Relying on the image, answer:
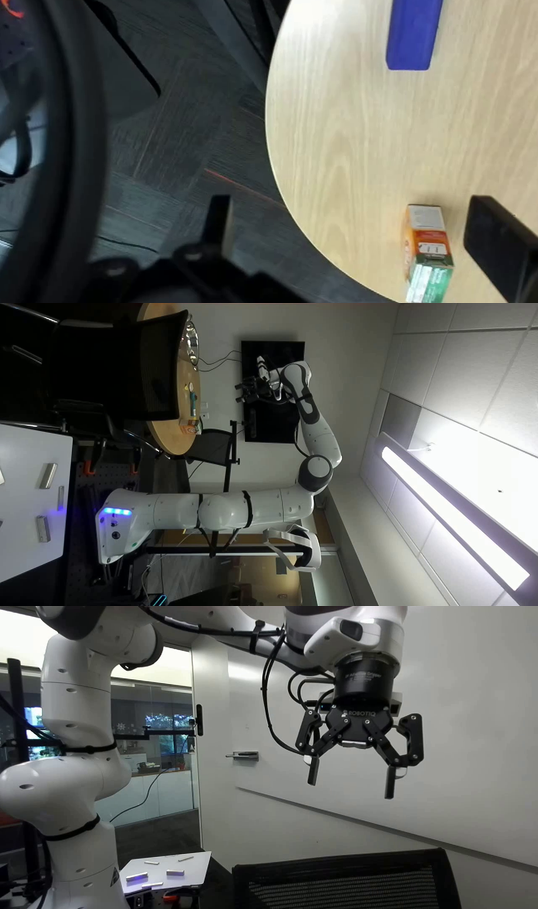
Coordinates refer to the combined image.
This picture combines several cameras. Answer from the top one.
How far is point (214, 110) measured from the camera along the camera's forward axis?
1523mm

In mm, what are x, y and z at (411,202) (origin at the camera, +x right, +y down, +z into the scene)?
(226, 81, 686)

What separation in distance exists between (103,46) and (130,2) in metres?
0.865

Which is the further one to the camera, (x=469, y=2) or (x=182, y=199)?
(x=182, y=199)

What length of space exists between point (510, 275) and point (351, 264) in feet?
2.200

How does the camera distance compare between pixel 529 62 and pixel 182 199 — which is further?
pixel 182 199

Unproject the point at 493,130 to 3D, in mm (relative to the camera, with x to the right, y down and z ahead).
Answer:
(308, -28, 599)

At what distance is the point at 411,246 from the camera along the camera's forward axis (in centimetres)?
62.3

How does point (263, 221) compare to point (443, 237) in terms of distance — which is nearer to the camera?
point (443, 237)

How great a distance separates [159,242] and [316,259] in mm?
718

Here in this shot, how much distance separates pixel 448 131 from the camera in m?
0.607

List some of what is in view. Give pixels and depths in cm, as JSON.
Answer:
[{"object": "round-edged table", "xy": [334, 127], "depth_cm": 61.9}, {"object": "dark blue oblong block", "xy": [417, 13], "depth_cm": 49.6}]

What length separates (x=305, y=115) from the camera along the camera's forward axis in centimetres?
61.2

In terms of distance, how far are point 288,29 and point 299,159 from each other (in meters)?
0.201

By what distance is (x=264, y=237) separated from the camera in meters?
1.893

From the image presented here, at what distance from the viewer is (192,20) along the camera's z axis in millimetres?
1334

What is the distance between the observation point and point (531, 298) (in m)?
0.090

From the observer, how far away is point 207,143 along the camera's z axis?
1609mm
